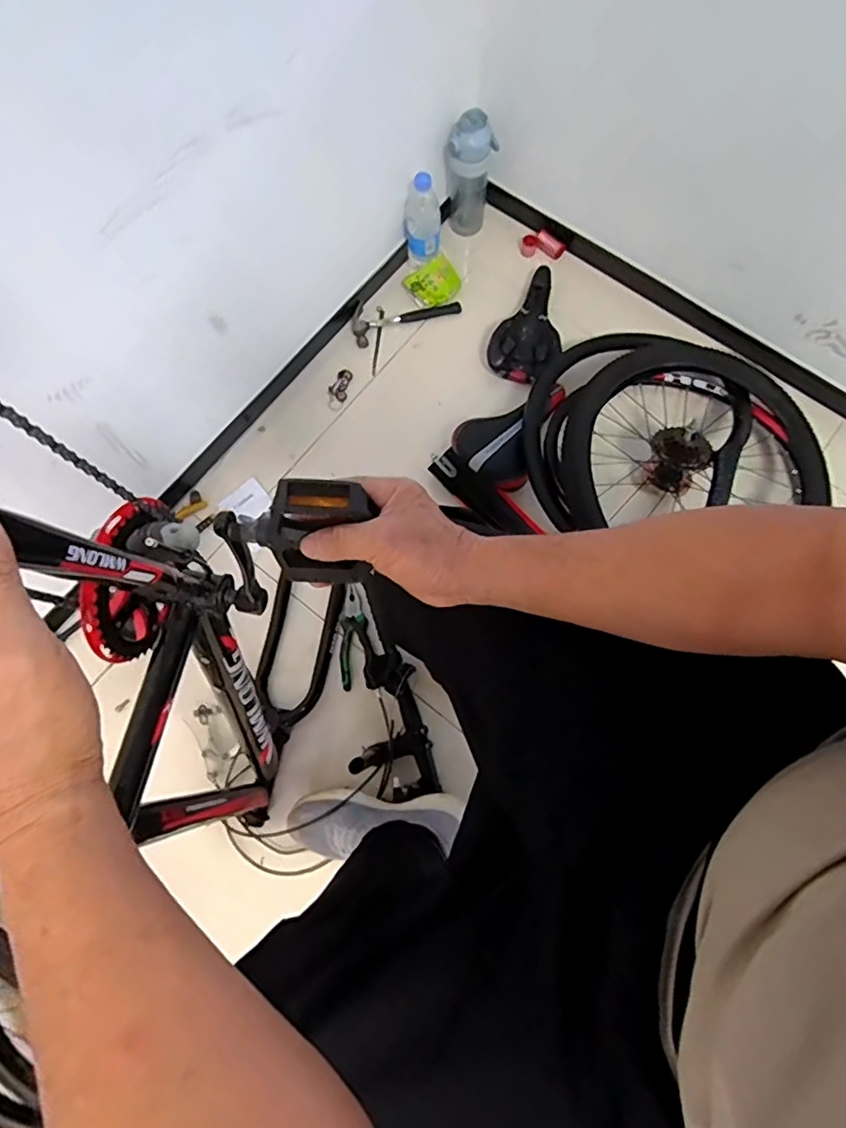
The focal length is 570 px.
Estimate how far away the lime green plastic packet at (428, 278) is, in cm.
122.4
